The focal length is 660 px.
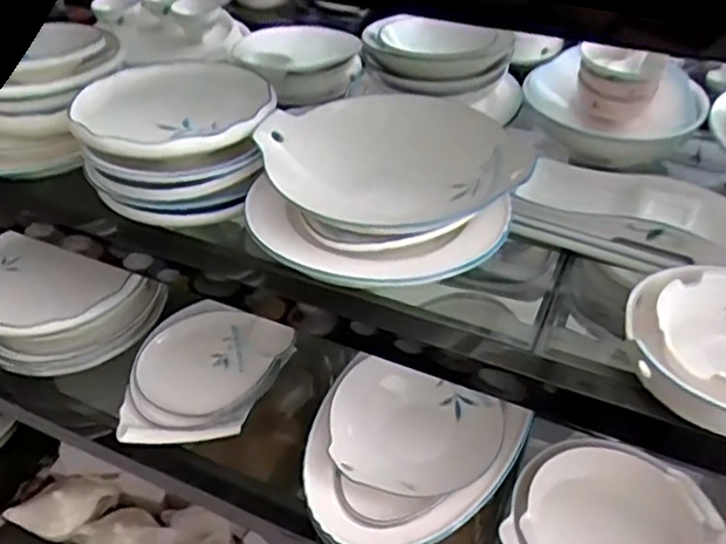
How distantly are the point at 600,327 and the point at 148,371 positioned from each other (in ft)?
2.33

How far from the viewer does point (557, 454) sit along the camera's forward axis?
0.91m

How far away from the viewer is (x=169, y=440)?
975mm

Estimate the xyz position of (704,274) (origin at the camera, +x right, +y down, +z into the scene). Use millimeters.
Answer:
(349, 3, 675)

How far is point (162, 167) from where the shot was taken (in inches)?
30.30

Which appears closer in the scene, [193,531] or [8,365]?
[8,365]

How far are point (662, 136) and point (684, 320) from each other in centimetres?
32.2

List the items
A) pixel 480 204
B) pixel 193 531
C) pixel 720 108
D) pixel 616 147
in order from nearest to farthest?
pixel 480 204 → pixel 616 147 → pixel 720 108 → pixel 193 531

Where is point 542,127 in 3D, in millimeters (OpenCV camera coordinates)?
(246, -198, 906)

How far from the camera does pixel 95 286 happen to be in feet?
3.76

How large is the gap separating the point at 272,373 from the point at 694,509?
0.62 metres

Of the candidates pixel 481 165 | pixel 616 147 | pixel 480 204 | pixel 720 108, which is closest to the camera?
pixel 480 204

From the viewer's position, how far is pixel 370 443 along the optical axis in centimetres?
81.6

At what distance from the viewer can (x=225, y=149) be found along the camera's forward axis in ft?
2.45

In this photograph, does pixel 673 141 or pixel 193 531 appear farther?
pixel 193 531

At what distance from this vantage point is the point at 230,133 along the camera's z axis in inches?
28.67

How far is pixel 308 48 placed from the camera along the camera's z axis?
3.821ft

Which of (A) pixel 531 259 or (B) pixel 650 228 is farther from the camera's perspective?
(A) pixel 531 259

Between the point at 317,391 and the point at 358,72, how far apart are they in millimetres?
801

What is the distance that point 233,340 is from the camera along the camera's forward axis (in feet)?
3.45

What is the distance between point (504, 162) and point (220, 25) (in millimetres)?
667

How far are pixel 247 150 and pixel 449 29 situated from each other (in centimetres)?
27.9

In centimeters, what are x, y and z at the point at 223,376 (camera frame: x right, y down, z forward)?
(-22.0, 16.5, 103.8)
